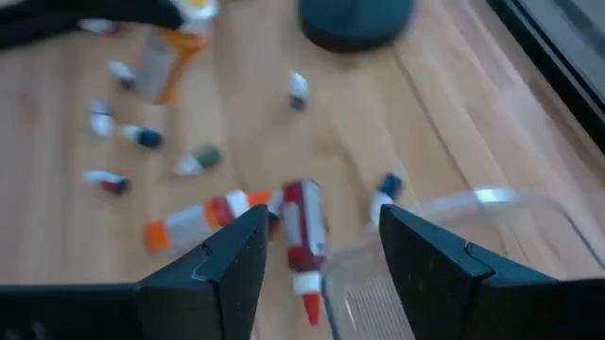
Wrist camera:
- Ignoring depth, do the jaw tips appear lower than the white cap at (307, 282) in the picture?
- No.
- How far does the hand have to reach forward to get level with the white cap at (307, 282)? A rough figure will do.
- 10 centimetres.
